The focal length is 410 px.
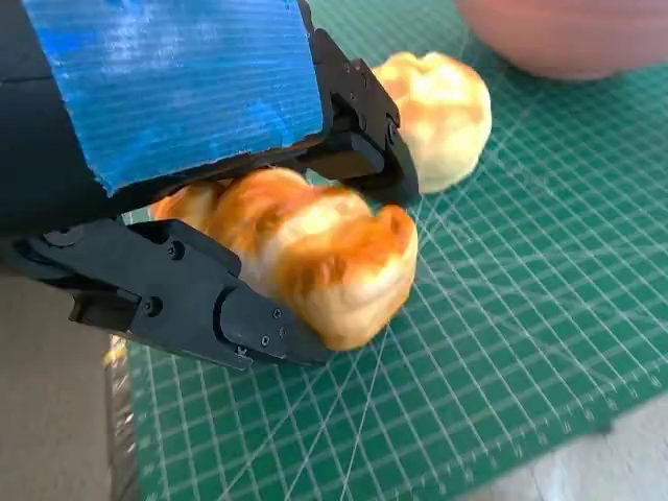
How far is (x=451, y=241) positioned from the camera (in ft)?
0.605

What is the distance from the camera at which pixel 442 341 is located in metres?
0.157

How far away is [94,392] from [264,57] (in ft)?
0.498

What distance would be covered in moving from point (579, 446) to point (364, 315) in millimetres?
85

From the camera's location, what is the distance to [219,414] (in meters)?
0.148

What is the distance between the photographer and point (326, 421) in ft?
0.471

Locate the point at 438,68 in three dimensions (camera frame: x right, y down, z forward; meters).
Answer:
(0.046, -0.081, 0.177)

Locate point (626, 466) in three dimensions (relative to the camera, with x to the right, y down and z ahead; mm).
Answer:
(93, 68, 129)

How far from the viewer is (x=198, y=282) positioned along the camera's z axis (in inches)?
3.38

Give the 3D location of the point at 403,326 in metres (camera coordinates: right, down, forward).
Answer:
(0.028, 0.029, 0.162)

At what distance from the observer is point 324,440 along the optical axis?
140 millimetres

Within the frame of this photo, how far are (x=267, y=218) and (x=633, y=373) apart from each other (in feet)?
0.456

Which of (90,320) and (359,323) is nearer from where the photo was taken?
(90,320)

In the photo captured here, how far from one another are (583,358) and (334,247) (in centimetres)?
10.4

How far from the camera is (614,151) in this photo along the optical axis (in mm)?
209

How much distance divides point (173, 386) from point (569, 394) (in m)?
0.144

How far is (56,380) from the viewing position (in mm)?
165

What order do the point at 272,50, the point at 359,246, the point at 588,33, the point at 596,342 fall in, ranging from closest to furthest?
the point at 272,50 → the point at 359,246 → the point at 596,342 → the point at 588,33

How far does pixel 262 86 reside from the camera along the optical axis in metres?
0.067

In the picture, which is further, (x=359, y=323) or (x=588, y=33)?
(x=588, y=33)

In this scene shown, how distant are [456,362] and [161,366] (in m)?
0.114

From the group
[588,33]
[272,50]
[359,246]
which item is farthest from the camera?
[588,33]

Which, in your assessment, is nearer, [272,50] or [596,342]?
[272,50]
